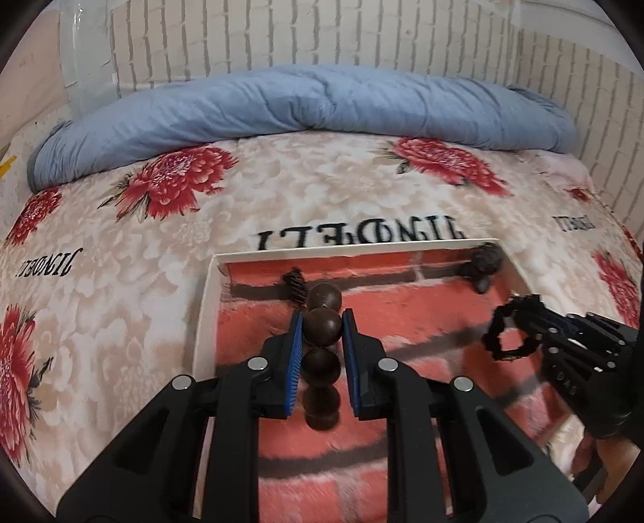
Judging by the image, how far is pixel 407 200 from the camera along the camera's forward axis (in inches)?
13.65

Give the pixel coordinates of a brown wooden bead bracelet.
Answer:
(322, 328)

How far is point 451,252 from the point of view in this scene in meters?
0.26

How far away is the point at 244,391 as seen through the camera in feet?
0.20

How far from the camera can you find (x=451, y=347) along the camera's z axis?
0.646ft

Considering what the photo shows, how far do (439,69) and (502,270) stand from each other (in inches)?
39.77

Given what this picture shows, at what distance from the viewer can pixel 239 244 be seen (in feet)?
0.91

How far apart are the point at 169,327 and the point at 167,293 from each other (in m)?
0.04

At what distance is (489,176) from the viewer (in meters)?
0.45

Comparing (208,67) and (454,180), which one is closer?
(454,180)

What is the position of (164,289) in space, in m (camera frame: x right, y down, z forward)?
(-0.167, 0.035, 0.225)

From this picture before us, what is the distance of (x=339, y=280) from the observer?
247 millimetres

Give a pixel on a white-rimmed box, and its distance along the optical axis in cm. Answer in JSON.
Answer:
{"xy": [205, 305], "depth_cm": 18.4}

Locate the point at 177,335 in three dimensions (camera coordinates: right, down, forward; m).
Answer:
(-0.132, 0.073, 0.192)

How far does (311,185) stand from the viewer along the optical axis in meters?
0.37

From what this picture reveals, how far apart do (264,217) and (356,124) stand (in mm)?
359

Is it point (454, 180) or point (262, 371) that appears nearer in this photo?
point (262, 371)

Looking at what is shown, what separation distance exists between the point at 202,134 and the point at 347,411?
0.58 m

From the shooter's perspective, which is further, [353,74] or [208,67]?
[208,67]
